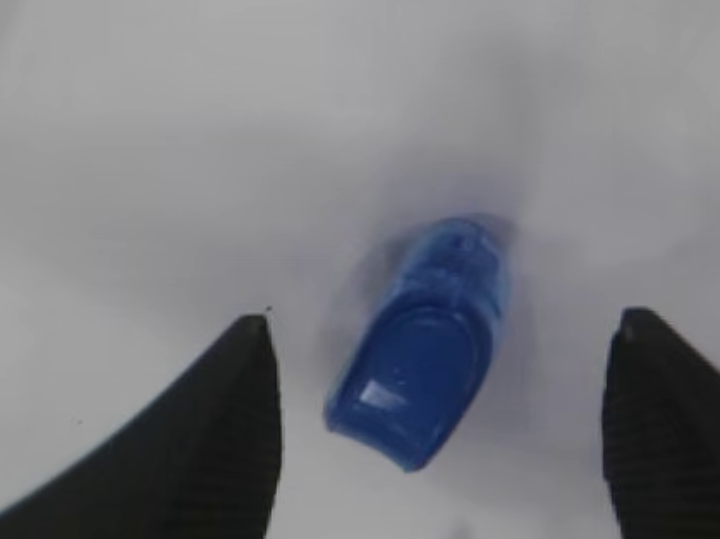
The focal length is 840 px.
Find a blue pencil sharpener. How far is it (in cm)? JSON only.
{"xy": [425, 340], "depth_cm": 12.5}
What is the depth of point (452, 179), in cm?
15.5
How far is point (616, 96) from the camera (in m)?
0.149
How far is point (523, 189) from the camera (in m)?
0.154
